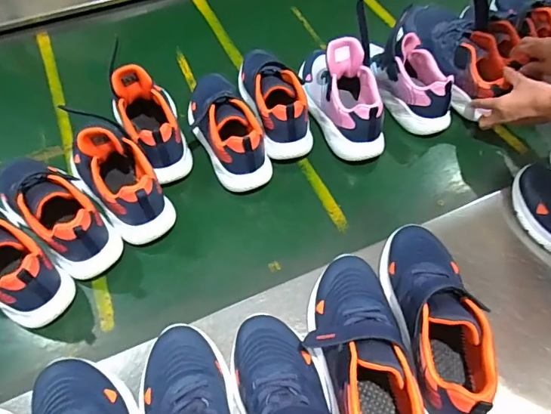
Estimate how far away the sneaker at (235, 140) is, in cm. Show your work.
Edge pixels: (200, 78), (259, 188)
Physical size parallel to the image plane ≈ 20.2 cm
Apparent size = √((259 − 200)² + (188 − 78)²) = 125 px
Focal length ≈ 450 px
Distance = focal length × physical size / apparent size = 450 × 20.2 / 125 = 72.7 cm
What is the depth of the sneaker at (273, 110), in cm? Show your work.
Edge pixels: (253, 50), (300, 157)
Physical size parallel to the image plane ≈ 19.8 cm
Apparent size = √((300 − 253)² + (157 − 50)²) = 117 px
Distance = focal length × physical size / apparent size = 450 × 19.8 / 117 = 76.2 cm
